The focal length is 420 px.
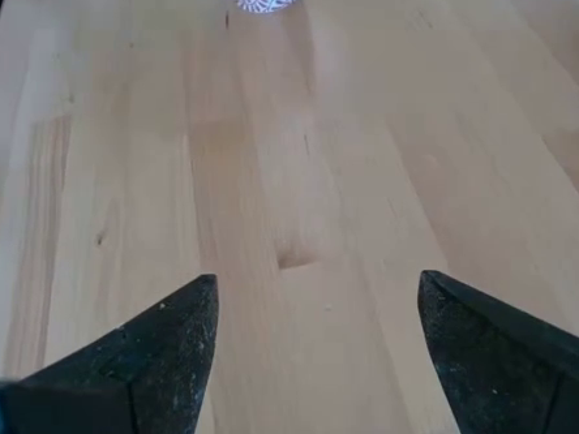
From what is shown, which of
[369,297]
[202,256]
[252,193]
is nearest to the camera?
[369,297]

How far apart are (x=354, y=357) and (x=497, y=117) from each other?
0.20 meters

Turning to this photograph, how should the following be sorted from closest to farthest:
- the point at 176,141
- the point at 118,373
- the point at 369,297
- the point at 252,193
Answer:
1. the point at 118,373
2. the point at 369,297
3. the point at 252,193
4. the point at 176,141

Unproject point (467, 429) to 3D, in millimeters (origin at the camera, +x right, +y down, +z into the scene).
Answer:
(36, 43, 85)

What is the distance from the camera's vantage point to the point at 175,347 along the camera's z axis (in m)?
0.07

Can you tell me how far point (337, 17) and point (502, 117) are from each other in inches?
6.62

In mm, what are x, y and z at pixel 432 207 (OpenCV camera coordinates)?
(89, -6, 265)

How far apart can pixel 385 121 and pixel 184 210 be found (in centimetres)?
15.4

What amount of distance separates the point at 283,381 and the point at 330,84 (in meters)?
0.22

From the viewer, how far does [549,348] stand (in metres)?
0.07

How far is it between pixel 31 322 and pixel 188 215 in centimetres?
11.3

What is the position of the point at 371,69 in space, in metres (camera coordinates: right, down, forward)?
(0.064, -0.115, 0.335)

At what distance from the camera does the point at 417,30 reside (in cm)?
35.4

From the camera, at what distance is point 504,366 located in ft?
0.24

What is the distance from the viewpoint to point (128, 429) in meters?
0.06

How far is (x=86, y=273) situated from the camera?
0.26 m

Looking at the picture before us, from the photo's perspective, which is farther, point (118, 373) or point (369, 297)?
point (369, 297)

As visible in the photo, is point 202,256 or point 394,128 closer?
point 202,256

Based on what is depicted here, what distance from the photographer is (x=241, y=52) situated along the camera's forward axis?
36.0 centimetres

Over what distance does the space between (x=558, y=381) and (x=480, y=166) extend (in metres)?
0.24

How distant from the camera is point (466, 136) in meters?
0.29

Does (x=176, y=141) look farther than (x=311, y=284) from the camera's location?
Yes

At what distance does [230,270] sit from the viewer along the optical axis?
0.834ft
